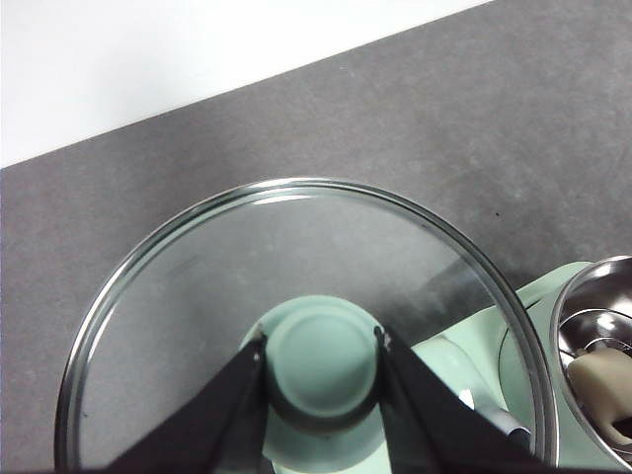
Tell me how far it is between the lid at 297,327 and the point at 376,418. ~3cm.
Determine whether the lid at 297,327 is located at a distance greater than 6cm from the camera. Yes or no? Yes.
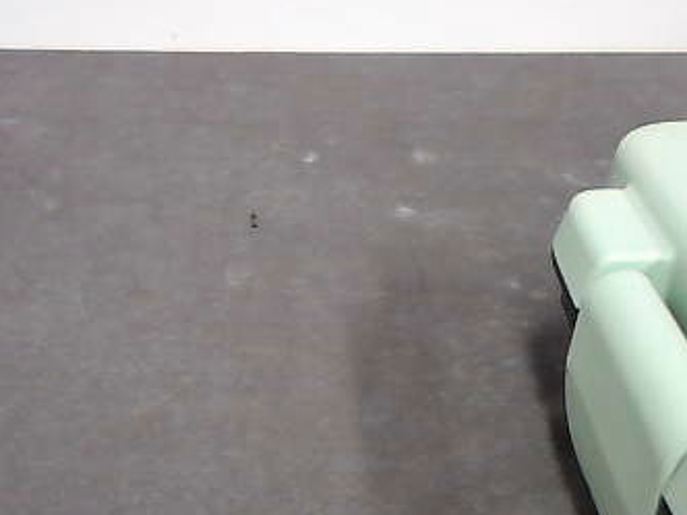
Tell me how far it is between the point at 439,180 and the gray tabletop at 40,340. ~23cm.
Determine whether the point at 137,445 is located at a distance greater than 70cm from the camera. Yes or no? No.
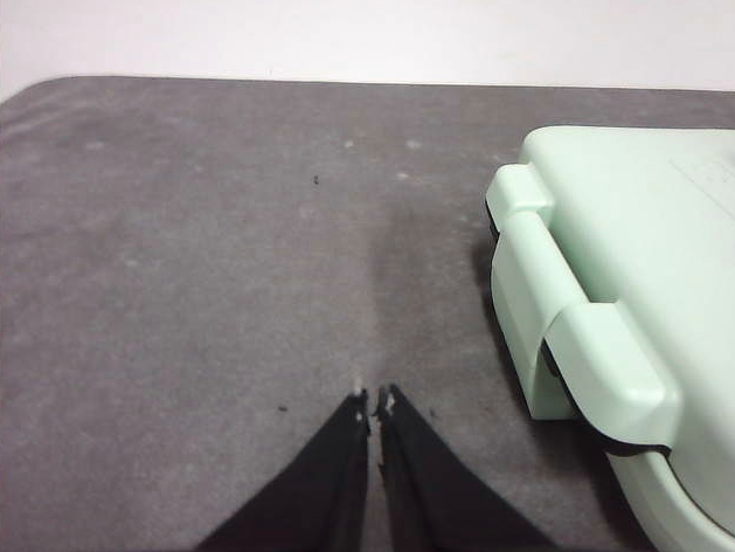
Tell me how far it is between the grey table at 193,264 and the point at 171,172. ~15cm.
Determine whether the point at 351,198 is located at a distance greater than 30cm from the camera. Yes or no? Yes.
